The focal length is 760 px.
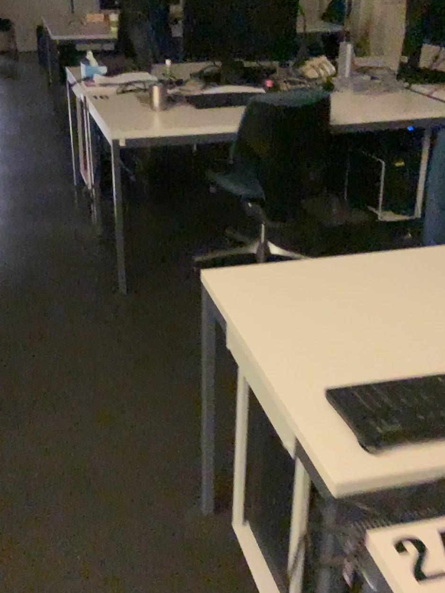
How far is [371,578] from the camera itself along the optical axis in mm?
1037

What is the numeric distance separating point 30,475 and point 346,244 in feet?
6.98

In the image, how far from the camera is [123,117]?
3.36 meters

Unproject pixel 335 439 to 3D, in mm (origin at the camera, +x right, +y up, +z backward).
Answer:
(178, -224, -1198)

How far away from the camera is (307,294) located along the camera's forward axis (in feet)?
5.46

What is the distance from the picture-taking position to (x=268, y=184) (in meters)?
3.23

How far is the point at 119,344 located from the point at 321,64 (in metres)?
1.99

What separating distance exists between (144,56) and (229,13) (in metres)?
1.28

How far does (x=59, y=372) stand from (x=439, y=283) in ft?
5.04

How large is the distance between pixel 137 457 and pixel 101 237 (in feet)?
5.97

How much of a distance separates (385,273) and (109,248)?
2236 mm

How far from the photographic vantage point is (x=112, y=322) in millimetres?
3127

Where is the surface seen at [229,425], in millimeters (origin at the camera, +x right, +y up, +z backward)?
(23, -424, -2502)

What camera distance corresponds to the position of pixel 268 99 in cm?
320

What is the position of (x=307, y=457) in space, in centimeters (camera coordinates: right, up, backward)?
(13, -25, -118)

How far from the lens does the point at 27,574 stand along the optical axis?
188 centimetres

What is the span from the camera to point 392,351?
1.45 metres

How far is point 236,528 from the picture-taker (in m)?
1.77
